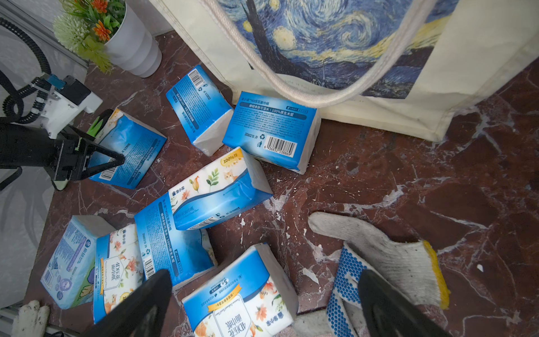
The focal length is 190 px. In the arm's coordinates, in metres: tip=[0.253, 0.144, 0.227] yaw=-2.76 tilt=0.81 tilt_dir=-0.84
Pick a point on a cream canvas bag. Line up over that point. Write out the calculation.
Cream canvas bag: pixel (481, 58)
Going straight down, the gripper lands at: (311, 245)
Gap right in the image: about 0.166 m
Gap up in the image: about 0.155 m
Image right, in the arm's axes = (cos(yaw), sin(yaw)) = (cos(-2.76), sin(-2.76)) = (-0.928, -0.372)
Image up, in the arm's axes = (-sin(yaw), cos(yaw)) = (0.372, -0.928)
Move = gap right * image right + gap up * image up = 0.166 * (-0.928, -0.372) + 0.155 * (0.372, -0.928) = (-0.096, -0.206) m
Goal = tip + move = (0.253, 0.144) + (-0.096, -0.206) = (0.157, -0.062) m
Distance to move = sqrt((-0.096)^2 + (-0.206)^2) = 0.227 m
Lined up already (within 0.02 m)? 0.227 >= 0.02, so no
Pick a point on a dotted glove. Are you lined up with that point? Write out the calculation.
Dotted glove: pixel (379, 263)
Going straight down, the gripper lands at: (311, 245)
Gap right in the image: about 0.088 m
Gap up in the image: about -0.016 m
Image right, in the arm's axes = (cos(yaw), sin(yaw)) = (cos(-2.76), sin(-2.76)) = (-0.928, -0.372)
Image up, in the arm's axes = (-sin(yaw), cos(yaw)) = (0.372, -0.928)
Move = gap right * image right + gap up * image up = 0.088 * (-0.928, -0.372) + (-0.016) * (0.372, -0.928) = (-0.088, -0.018) m
Goal = tip + move = (0.253, 0.144) + (-0.088, -0.018) = (0.165, 0.126) m
Distance to move = sqrt((-0.088)^2 + (-0.018)^2) = 0.090 m
Lined up (within 0.02 m)? 0.090 >= 0.02, so no
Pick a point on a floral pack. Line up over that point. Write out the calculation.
Floral pack: pixel (242, 298)
Going straight down, the gripper lands at: (311, 245)
Gap right in the image: about -0.079 m
Gap up in the image: about -0.055 m
Image right, in the arm's axes = (cos(yaw), sin(yaw)) = (cos(-2.76), sin(-2.76)) = (-0.928, -0.372)
Image up, in the arm's axes = (-sin(yaw), cos(yaw)) = (0.372, -0.928)
Move = gap right * image right + gap up * image up = -0.079 * (-0.928, -0.372) + (-0.055) * (0.372, -0.928) = (0.053, 0.080) m
Goal = tip + move = (0.253, 0.144) + (0.053, 0.080) = (0.306, 0.224) m
Distance to move = sqrt(0.053^2 + 0.080^2) = 0.096 m
Lined up already (within 0.02 m)? 0.096 >= 0.02, so no
